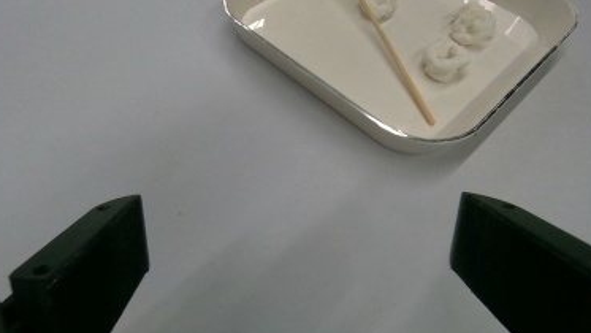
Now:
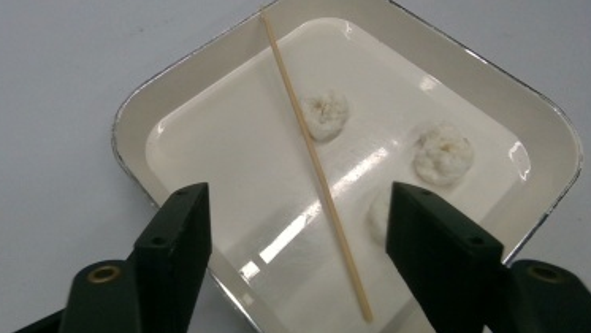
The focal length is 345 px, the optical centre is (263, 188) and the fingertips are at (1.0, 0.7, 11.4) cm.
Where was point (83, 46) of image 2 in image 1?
out of view
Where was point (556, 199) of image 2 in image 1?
[562, 37]
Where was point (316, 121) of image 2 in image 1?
[375, 3]
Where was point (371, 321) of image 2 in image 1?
[433, 123]
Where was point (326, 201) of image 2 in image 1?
[390, 54]
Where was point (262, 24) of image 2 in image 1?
out of view
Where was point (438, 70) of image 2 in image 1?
out of view
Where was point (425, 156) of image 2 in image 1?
[460, 23]
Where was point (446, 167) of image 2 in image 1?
[477, 27]
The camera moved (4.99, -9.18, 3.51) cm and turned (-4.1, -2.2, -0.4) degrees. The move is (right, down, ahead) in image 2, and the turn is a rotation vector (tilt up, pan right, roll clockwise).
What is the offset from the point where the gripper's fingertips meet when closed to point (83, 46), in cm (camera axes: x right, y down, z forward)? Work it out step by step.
Same point in image 1: out of view, so can't triangulate
Estimated depth ≈ 19.0 cm
Right of the camera = (x - centre x) * depth / focal length = (83 - 263) * 19.0 / 345 = -9.9 cm
Down from the camera = (y - centre y) * depth / focal length = (46 - 188) * 19.0 / 345 = -7.8 cm
Offset = (right, down, depth) - fingertips = (-9.9, -7.8, 19.0) - (1.0, 0.7, 11.4) = (-10.9, -8.5, 7.6) cm
Between the fingers? no
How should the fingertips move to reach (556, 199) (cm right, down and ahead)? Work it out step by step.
Same point in image 1: (562, 37)
Lens distortion: small
Without the rotation = (562, 37) rotated by (4.1, 2.2, 0.4) degrees = (599, 3)
Parallax in y = 3 - 199 = -196 px
Pixels from centre = 3 - 188 = -185 px
Depth = (focal length * move down - pixels from centre * move ahead) / parallax = (345 * (-9.18) - (-185) * 3.51) / (-196) = (-3167.1 - (-649.35)) / (-196) = -2517.75 / (-196) = 12.8 cm
Right of the camera = (x - centre x) * depth / focal length = (556 - 263) * 12.8 / 345 = 10.9 cm
Down from the camera = (y - centre y) * depth / focal length = (199 - 188) * 12.8 / 345 = 0.4 cm
Offset = (right, down, depth) - fingertips = (10.9, 0.4, 12.8) - (1.0, 0.7, 11.4) = (9.9, -0.3, 1.4) cm
Between the fingers? no
